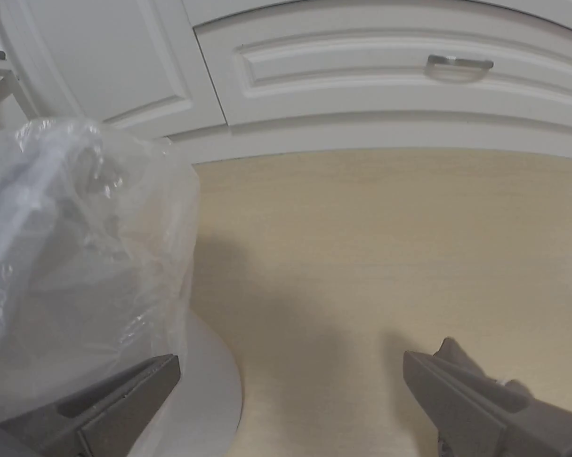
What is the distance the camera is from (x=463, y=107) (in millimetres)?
336

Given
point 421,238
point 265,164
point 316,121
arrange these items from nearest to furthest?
point 421,238, point 316,121, point 265,164

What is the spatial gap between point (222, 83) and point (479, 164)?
0.47 metres

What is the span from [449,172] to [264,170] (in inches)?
13.16

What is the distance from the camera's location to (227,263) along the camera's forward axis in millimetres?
330

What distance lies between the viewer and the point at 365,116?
39.6 centimetres

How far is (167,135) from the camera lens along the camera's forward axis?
464mm

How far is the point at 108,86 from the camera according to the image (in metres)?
0.38

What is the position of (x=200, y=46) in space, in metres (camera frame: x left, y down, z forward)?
(0.137, -0.293, 0.327)

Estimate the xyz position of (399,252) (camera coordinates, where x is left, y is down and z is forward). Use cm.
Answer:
(-14.3, 3.0, 29.1)

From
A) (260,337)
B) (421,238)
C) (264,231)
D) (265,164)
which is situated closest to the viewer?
(260,337)

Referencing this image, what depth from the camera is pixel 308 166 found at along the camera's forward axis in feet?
1.45

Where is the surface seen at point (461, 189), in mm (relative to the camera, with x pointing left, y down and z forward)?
(-281, -64, 339)

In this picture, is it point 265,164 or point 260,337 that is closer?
point 260,337

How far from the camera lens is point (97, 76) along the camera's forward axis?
36.0cm

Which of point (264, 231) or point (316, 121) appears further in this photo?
point (316, 121)

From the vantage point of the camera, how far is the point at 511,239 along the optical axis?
26.4cm

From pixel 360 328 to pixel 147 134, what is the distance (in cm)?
53.5

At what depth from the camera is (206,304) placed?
0.963ft

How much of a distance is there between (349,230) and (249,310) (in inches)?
6.64

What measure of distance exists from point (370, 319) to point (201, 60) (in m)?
0.45

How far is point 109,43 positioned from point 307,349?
57.2 centimetres

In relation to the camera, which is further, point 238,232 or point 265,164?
point 265,164
